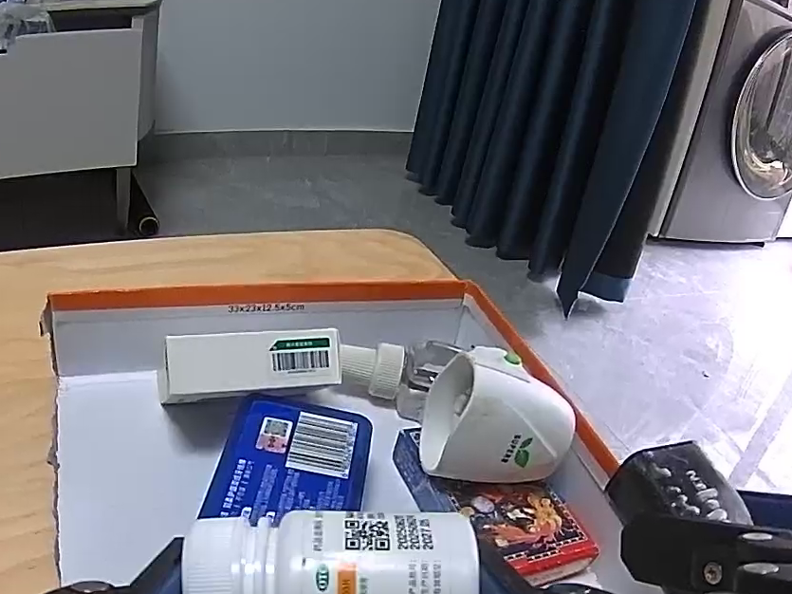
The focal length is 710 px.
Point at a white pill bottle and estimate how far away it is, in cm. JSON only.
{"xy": [326, 585], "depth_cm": 12.6}
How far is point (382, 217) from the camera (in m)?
1.48
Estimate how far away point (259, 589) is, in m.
0.13
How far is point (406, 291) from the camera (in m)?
0.37
